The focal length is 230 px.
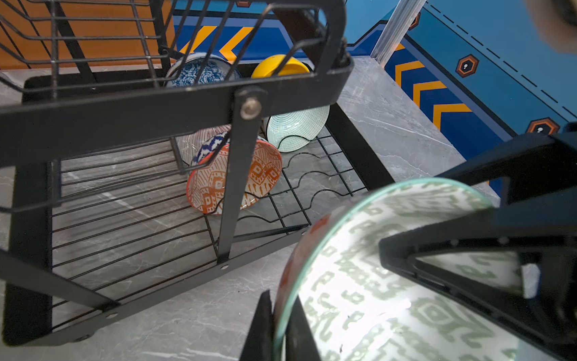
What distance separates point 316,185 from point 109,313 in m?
0.294

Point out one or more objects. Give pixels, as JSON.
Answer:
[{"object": "black wire dish rack", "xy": [104, 120]}]

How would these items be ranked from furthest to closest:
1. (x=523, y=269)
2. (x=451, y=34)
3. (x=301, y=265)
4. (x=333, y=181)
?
(x=451, y=34) → (x=333, y=181) → (x=523, y=269) → (x=301, y=265)

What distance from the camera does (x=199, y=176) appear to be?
279 millimetres

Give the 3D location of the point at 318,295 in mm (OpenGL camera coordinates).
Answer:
(15, -54, -118)

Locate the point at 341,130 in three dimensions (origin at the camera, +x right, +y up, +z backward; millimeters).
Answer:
(90, 80, -391)

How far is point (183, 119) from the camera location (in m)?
0.075

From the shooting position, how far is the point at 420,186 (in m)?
0.102

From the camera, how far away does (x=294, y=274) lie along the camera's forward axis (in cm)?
7.9

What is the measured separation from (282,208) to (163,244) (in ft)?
0.535

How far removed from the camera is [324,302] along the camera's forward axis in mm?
121

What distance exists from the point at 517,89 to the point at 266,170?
1.851 ft

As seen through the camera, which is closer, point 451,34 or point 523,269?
point 523,269

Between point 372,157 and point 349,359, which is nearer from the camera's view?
point 349,359

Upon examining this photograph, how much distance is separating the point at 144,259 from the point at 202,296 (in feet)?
0.258

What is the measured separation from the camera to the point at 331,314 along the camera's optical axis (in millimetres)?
123

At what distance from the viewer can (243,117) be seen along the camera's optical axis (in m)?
0.083

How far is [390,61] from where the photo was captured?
711mm
